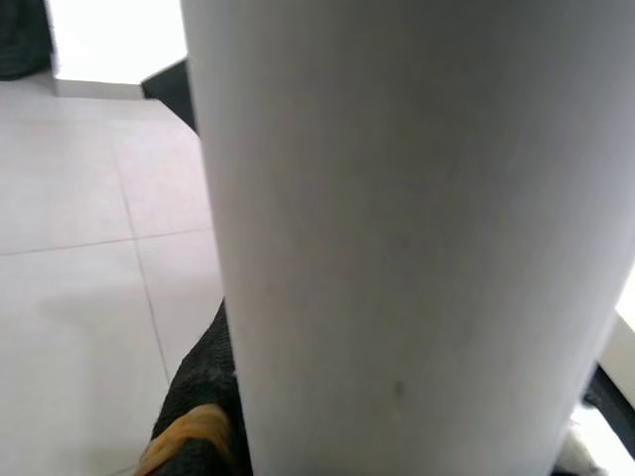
In this photo, of the spot at (24, 307) and the spot at (446, 180), the more distant one is the spot at (24, 307).
The camera's distance to the leg at (397, 228) comes out to 1.8 in.
Relative to the camera, the spot at (96, 327) sits at a depth of 32.2 in.
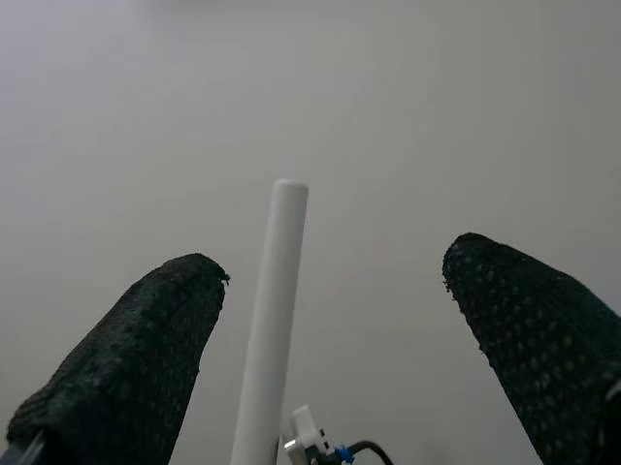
The camera's distance to the spot at (213, 278) comes out to 3.8 in.
Relative to the camera, the spot at (513, 261) sits at a depth of 3.2 in.
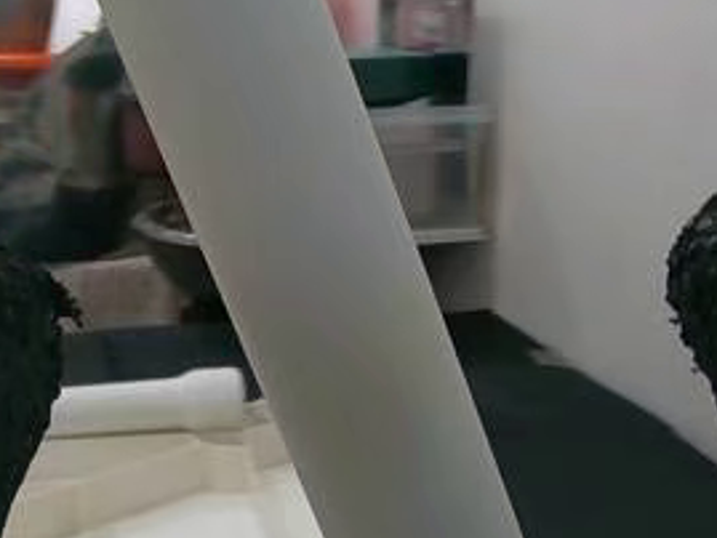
The camera's distance to the spot at (17, 382) comes out to 3.5 in.
Relative to the camera, the spot at (30, 307) sits at a depth of 3.7 in.
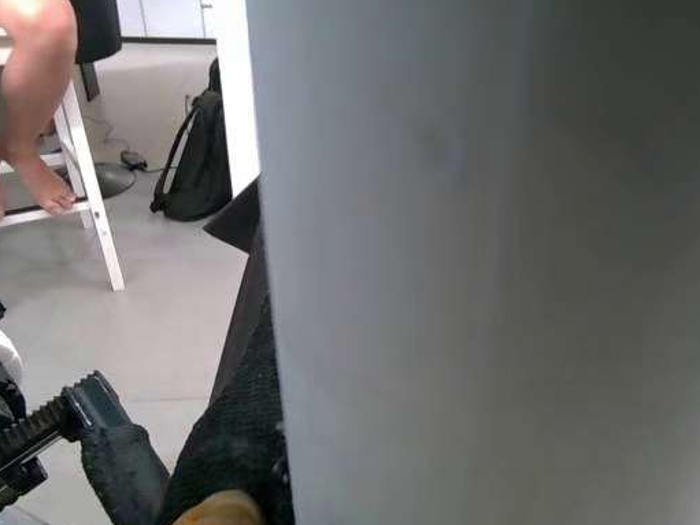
The camera's distance to the white wooden stool at (71, 136) comes out to 50.2 in.
Relative to the camera, the spot at (23, 47) sits at a depth of 41.7 in.
